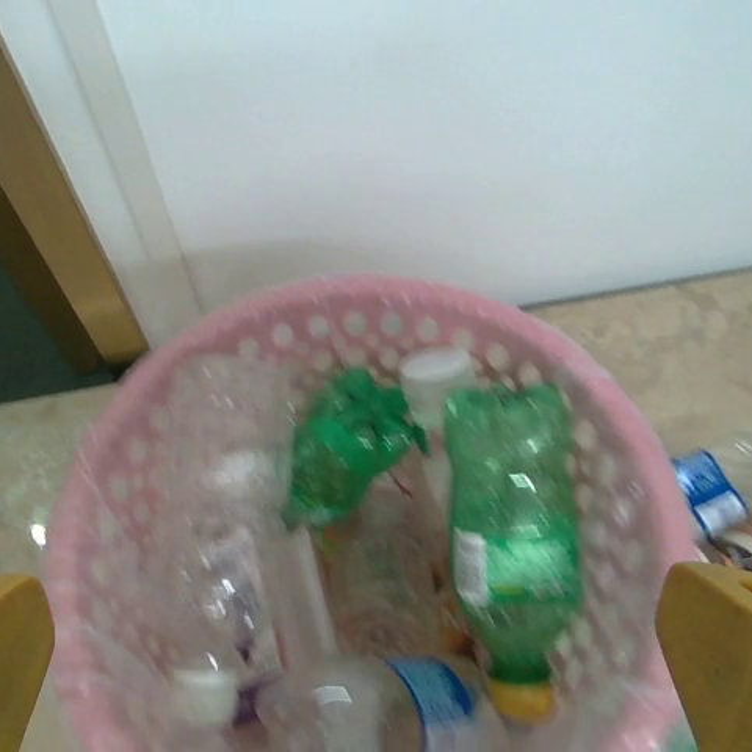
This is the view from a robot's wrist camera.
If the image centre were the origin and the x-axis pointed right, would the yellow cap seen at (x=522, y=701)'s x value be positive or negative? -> positive
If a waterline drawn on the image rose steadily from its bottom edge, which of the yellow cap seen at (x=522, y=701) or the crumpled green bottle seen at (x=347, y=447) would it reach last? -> the crumpled green bottle
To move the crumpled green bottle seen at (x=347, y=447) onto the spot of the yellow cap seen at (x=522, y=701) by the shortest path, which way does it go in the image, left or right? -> right
